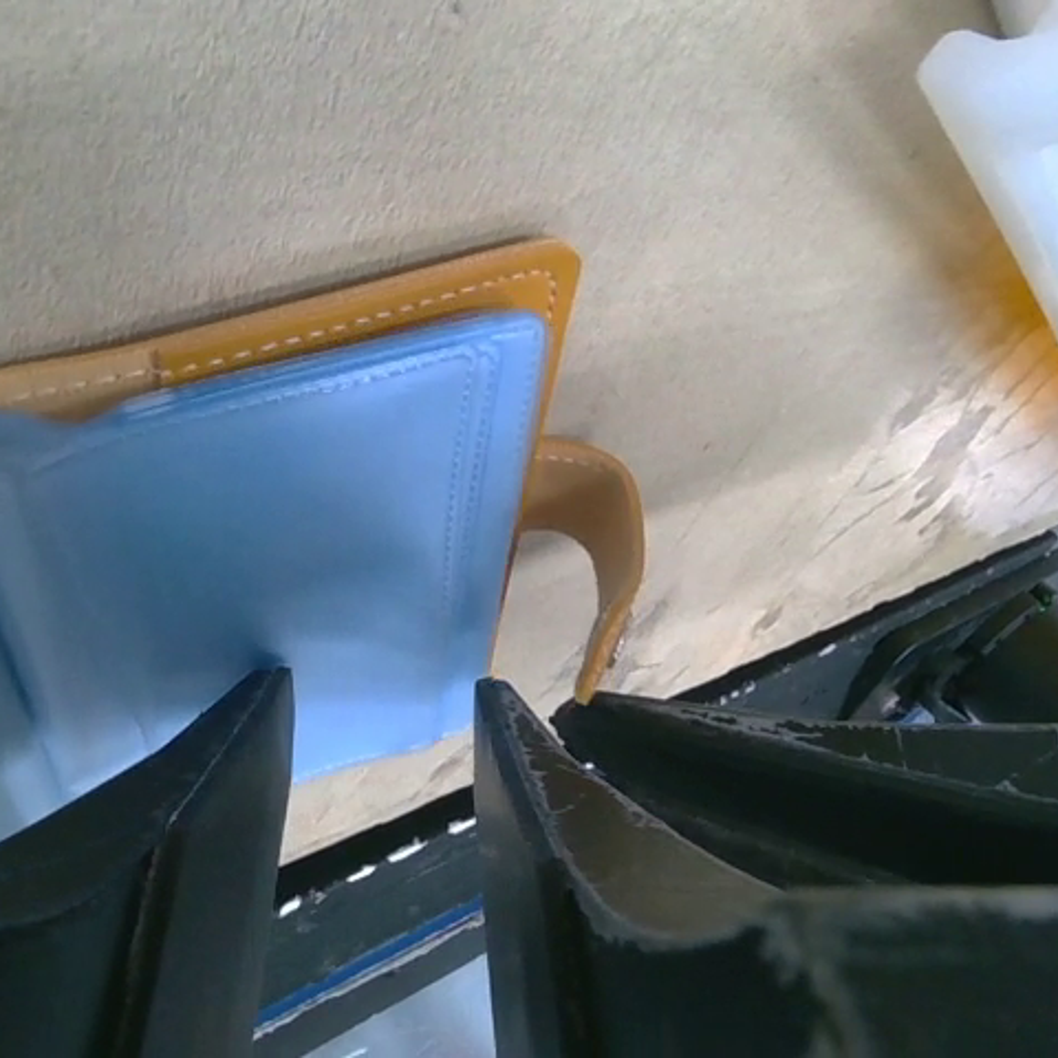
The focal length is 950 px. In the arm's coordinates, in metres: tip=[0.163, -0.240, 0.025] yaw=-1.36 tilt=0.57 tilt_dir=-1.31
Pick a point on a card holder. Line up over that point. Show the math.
Card holder: pixel (219, 534)
Spot straight below the gripper: (358, 661)
Gap right in the image ~ -0.017 m
Gap up in the image ~ 0.037 m
Image right, in the arm's axes = (cos(yaw), sin(yaw)) = (cos(-1.36), sin(-1.36)) = (0.209, -0.978)
Image up, in the arm's axes = (-sin(yaw), cos(yaw)) = (0.978, 0.209)
Move = gap right * image right + gap up * image up = -0.017 * (0.209, -0.978) + 0.037 * (0.978, 0.209) = (0.033, 0.024) m
Target = tip + move = (0.163, -0.240) + (0.033, 0.024) = (0.196, -0.216) m
Distance to move = sqrt(0.033**2 + 0.024**2) = 0.041 m
Lined up already (within 0.02 m)? 0.041 >= 0.02, so no
